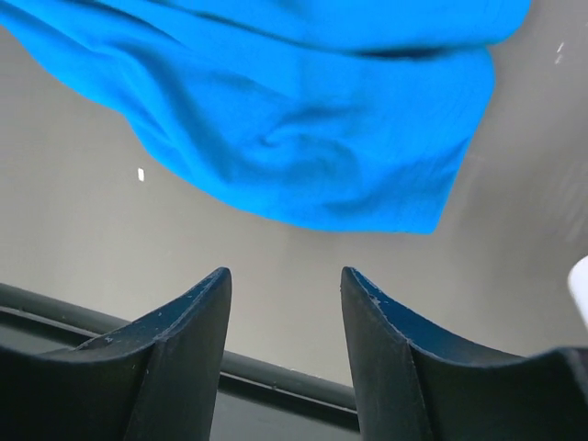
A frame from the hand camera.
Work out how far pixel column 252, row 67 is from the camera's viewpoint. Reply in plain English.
The estimated depth of pixel column 252, row 67 from the camera is 172 mm.
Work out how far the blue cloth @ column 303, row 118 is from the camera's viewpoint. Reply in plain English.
The estimated depth of the blue cloth @ column 303, row 118 from the camera is 184 mm.
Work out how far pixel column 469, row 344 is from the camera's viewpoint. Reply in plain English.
The estimated depth of pixel column 469, row 344 from the camera is 75 mm.
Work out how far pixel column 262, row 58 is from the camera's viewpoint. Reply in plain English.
The estimated depth of pixel column 262, row 58 from the camera is 169 mm.
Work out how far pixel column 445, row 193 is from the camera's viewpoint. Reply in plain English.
The estimated depth of pixel column 445, row 193 from the camera is 188 mm.
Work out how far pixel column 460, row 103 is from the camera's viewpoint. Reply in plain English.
The estimated depth of pixel column 460, row 103 from the camera is 170 mm.
